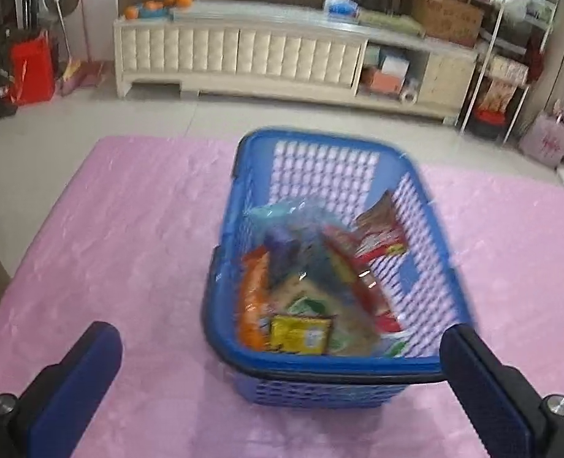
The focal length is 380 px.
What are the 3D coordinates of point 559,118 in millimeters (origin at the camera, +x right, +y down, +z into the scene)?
(1467, -564, 1523)

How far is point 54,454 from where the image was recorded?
0.064m

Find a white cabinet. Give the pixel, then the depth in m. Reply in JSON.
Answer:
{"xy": [273, 60], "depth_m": 1.552}

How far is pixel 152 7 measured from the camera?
1.397m

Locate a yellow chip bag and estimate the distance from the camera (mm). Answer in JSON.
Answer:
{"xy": [301, 333], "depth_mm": 307}

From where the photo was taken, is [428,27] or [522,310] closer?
[522,310]

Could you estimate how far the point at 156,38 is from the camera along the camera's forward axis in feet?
4.710

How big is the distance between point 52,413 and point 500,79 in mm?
2012

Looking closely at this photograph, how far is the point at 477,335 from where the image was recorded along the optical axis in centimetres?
9.6

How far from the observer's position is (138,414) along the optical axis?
27.6 cm

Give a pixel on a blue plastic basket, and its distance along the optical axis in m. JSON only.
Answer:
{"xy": [426, 244], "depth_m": 0.310}

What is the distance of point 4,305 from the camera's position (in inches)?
12.67

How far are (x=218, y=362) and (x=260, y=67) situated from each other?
150.6 centimetres

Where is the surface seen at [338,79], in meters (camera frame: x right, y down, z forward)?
(0.263, -0.687, 1.622)

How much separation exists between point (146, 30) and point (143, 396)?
1.581 meters

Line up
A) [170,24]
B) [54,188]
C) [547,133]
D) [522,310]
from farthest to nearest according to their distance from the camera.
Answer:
[547,133] → [170,24] → [54,188] → [522,310]

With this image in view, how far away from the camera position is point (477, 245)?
485 mm

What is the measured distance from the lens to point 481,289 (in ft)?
1.392

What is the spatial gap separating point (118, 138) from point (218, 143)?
17.3cm

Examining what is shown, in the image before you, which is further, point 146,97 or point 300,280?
point 146,97
